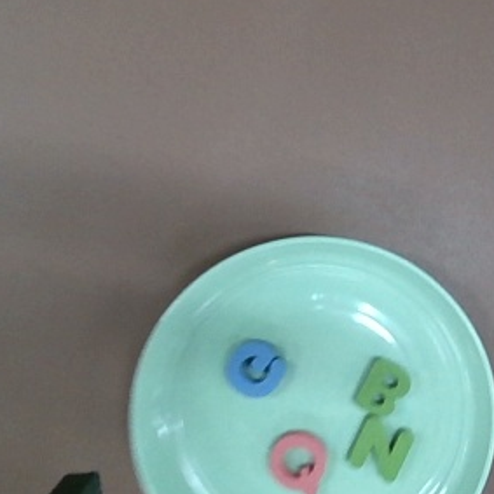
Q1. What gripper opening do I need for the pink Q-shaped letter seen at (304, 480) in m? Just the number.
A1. 0.033

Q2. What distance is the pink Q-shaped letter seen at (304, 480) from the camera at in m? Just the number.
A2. 0.385

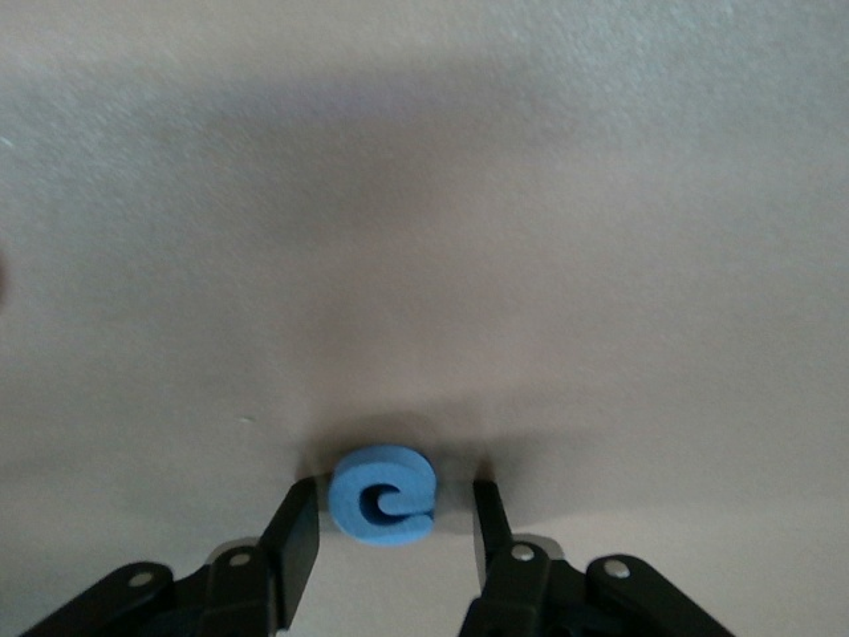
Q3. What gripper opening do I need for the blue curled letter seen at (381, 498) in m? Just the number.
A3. 0.029

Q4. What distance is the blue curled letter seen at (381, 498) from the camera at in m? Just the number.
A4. 0.144

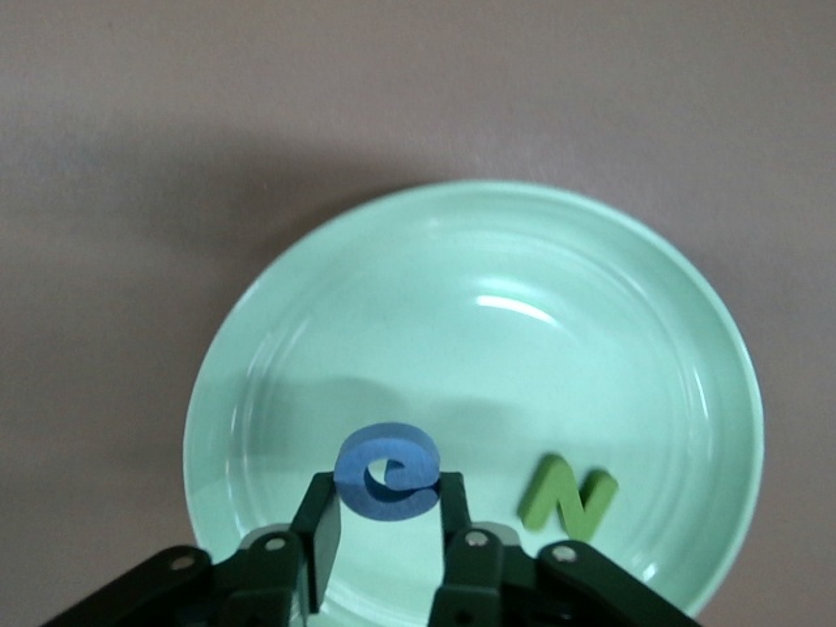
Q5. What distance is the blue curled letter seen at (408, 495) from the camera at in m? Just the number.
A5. 0.143

